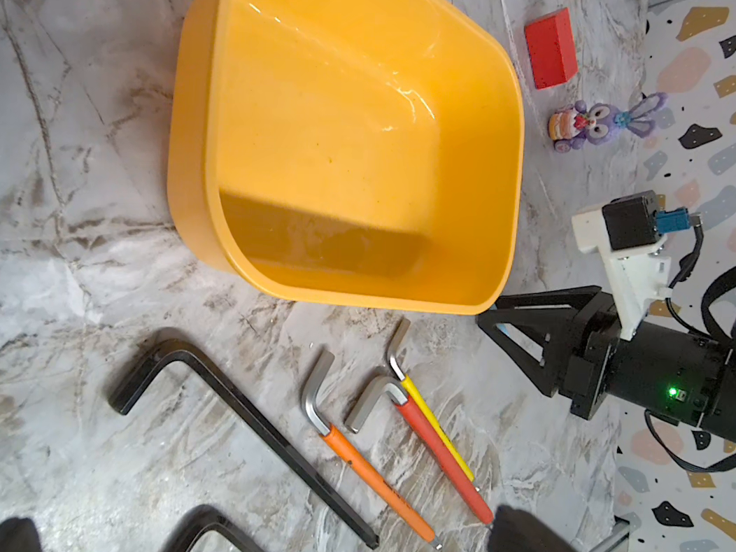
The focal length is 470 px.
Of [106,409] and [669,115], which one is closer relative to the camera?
[106,409]

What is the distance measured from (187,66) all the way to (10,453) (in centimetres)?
17.5

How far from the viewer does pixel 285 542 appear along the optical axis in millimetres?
291

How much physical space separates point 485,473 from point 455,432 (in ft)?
0.227

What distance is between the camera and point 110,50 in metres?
0.196

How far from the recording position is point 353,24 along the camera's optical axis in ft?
0.899

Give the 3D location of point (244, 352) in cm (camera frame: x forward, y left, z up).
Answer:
(26.1, 7.2, -4.1)

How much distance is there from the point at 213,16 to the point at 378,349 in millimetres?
237

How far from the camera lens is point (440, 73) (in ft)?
1.078

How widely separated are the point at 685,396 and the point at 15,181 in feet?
1.354

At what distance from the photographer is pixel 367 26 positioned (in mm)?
277

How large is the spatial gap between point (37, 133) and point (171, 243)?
0.249 ft

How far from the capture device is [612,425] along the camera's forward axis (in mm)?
722

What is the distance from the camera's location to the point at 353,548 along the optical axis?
0.339m

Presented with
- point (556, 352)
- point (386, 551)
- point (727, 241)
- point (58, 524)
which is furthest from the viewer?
point (727, 241)

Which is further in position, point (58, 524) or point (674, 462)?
point (674, 462)

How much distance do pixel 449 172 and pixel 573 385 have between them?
0.557 ft

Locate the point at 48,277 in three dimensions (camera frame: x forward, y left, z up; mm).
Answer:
(180, 139, -1)

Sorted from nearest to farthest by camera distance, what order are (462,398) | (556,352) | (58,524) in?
1. (58,524)
2. (556,352)
3. (462,398)

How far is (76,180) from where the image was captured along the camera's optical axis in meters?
0.187

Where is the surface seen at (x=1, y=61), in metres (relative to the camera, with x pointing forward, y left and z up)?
(0.163, 0.148, 0.082)

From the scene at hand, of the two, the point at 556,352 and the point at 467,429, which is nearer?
the point at 556,352

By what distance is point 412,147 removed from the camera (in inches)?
14.12
